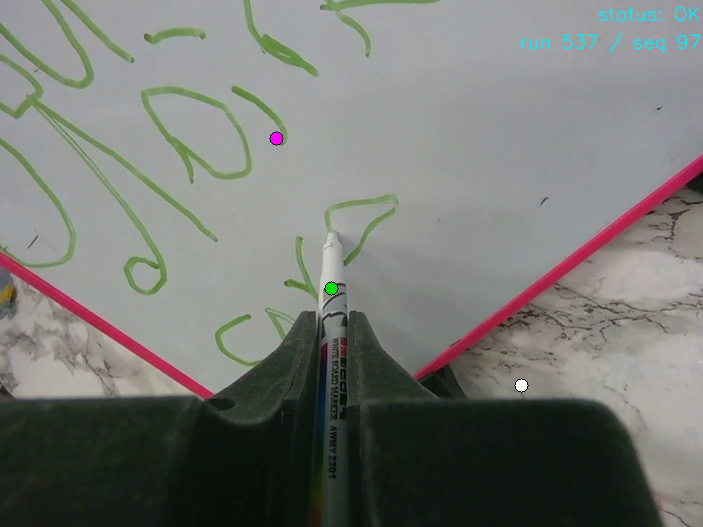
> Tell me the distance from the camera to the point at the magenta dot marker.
6.3 in
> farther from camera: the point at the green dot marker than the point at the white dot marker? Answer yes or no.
no
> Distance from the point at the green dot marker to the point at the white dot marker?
4.7 in
